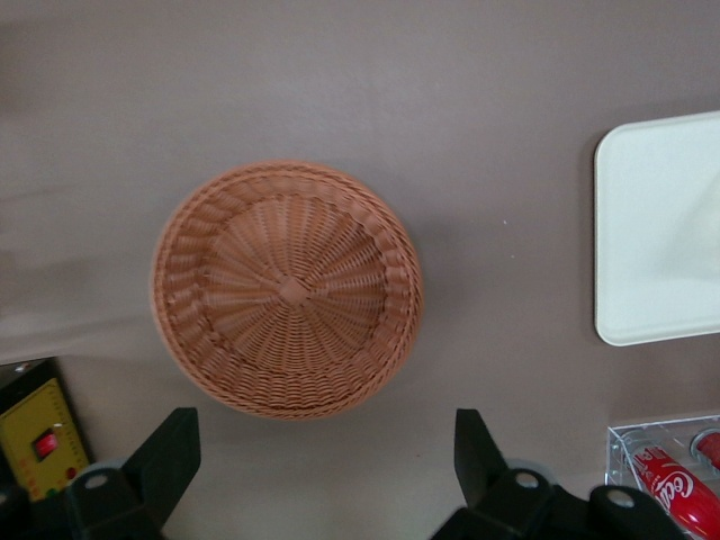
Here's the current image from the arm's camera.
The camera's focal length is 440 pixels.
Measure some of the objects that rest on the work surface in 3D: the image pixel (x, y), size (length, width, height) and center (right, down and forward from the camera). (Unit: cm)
1. round wicker basket: [282, 289], [28.1, 28.0, 5.6], [-8.2, 2.4, 49.7] cm

